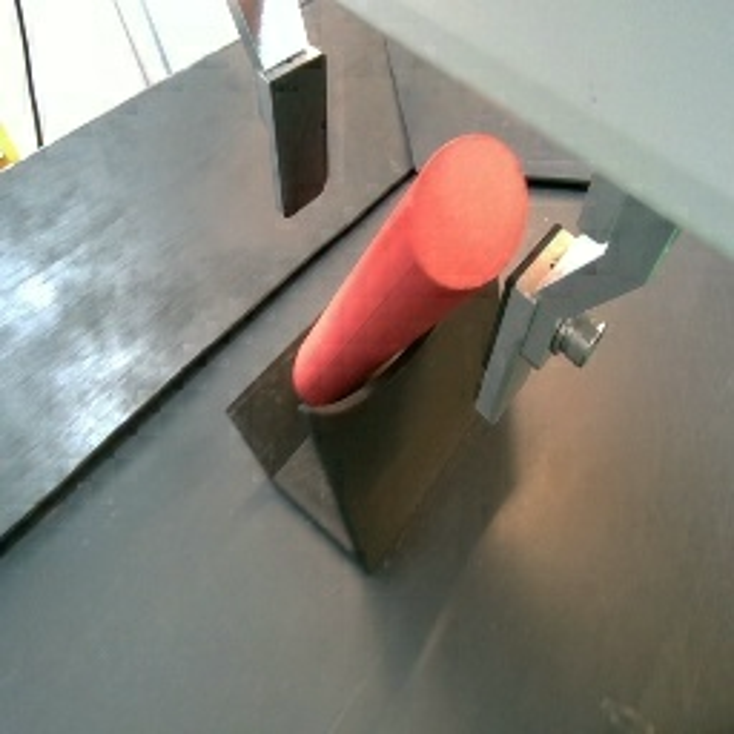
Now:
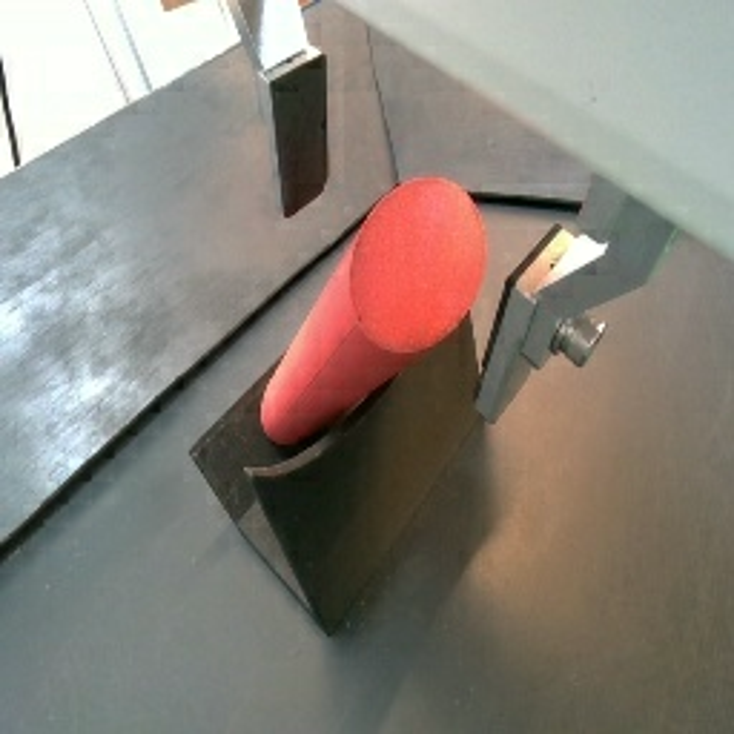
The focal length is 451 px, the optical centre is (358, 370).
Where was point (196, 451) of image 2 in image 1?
[233, 410]
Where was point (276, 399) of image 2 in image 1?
[314, 356]
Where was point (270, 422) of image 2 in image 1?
[305, 382]
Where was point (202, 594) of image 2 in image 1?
[241, 544]
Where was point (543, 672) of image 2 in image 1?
[575, 597]
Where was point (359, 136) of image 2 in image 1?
[375, 120]
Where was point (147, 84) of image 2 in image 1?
[167, 67]
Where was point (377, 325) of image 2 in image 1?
[434, 262]
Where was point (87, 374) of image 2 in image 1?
[116, 344]
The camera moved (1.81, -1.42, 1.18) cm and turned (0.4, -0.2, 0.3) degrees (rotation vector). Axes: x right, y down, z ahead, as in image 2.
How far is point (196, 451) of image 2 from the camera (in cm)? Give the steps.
Same point in image 1: (233, 410)
Lens distortion: small, but non-square pixels can throw off triangulation
Estimated depth ≈ 24.1 cm
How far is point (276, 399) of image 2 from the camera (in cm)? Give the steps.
Same point in image 1: (314, 356)
Lens distortion: small
With the camera's turn undone = (314, 356) rotated by (-0.4, 0.2, -0.3) degrees = (316, 359)
Disparity in x = 316 - 276 = 40 px
Pixels from centre = 316 - 358 = -42 px
Depth = (focal length × move right - pixels from centre × move ahead) / disparity = (451 × 1.81 - (-42) × 1.18) / 40 = (816.31 - (-49.56)) / 40 = 865.87 / 40 = 21.6 cm
